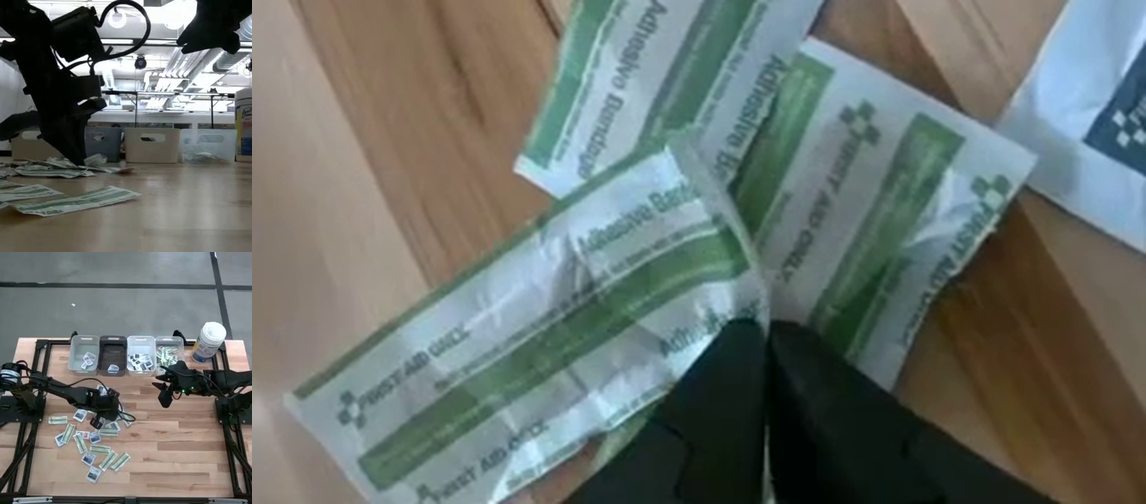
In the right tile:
Prompt: Hey, how wide's the green-and-white strip packet at 524,340?
[1] 5.8cm [2] 3.3cm
Response: [2] 3.3cm

Prompt: What's the distance to the green-and-white strip packet at 524,340 from the camera position?
[1] 6.9cm [2] 12.3cm
Response: [2] 12.3cm

Prompt: What's the camera's distance to the folded green strip at 877,191?
[1] 6.1cm [2] 3.6cm [3] 10.3cm
Response: [3] 10.3cm

